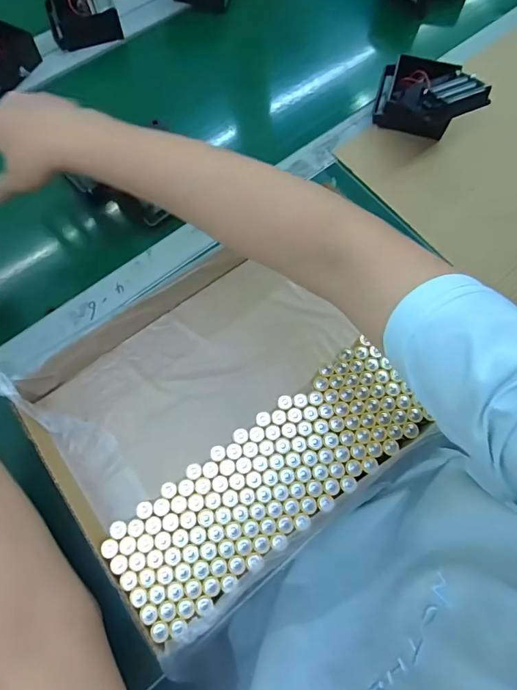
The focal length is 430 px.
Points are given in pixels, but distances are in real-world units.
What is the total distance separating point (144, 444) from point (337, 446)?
7.13 inches

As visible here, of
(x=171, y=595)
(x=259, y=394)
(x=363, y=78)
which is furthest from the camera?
(x=363, y=78)

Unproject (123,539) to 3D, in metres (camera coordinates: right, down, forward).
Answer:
(-0.109, 0.155, 0.346)

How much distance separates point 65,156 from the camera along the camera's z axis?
345 mm

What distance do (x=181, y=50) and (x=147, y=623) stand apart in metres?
0.804

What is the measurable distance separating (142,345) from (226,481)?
0.169m

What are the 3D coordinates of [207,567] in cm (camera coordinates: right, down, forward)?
(-4.1, 17.5, 34.4)

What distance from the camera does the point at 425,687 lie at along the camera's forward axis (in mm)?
240

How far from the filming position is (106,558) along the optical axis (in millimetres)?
342

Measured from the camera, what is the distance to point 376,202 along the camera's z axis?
507 millimetres

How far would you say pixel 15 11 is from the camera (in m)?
0.917

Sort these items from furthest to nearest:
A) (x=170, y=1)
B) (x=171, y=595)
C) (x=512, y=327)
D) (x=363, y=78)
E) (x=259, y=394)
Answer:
(x=363, y=78) > (x=170, y=1) > (x=259, y=394) > (x=171, y=595) > (x=512, y=327)

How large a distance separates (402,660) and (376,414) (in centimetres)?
17.3

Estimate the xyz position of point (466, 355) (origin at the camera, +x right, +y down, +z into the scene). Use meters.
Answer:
(0.108, 0.005, 0.230)

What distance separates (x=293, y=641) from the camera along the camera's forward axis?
35.5 cm

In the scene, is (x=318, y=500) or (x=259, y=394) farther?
(x=259, y=394)

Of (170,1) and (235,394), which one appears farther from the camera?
(170,1)

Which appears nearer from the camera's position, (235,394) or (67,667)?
(67,667)

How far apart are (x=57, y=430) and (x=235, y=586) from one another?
21.7 centimetres

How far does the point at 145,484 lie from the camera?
39.9 cm

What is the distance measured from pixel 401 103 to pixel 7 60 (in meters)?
0.524

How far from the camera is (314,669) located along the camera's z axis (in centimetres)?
32.7

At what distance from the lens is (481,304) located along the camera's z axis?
0.249 meters
